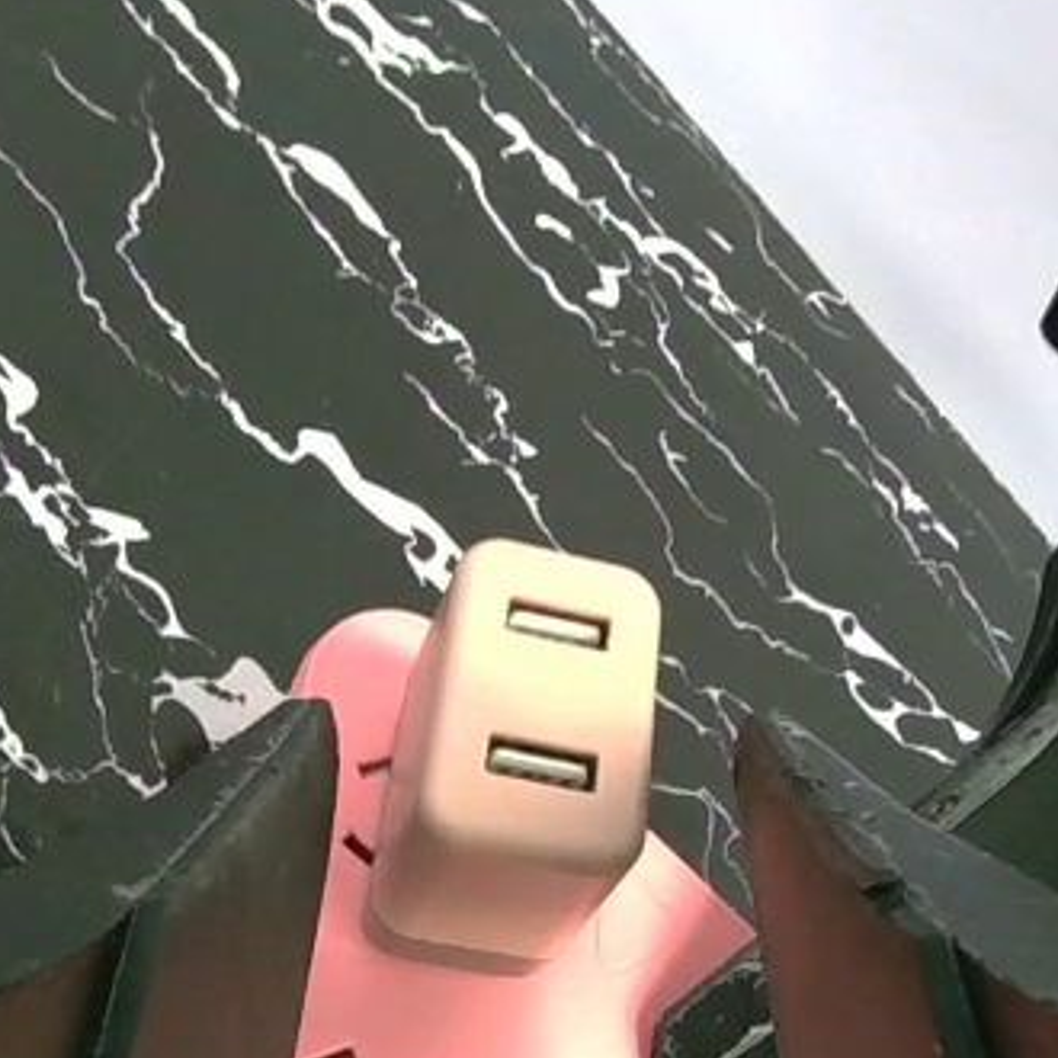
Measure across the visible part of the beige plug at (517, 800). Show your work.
Physical size ≈ 5.3 cm
Edges: (488, 965), (562, 555)
Size in the image = √((562 - 488)² + (965 - 555)²) = 417 px
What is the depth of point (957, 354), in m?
0.423
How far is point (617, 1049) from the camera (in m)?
0.169
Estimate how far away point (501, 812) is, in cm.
13.7
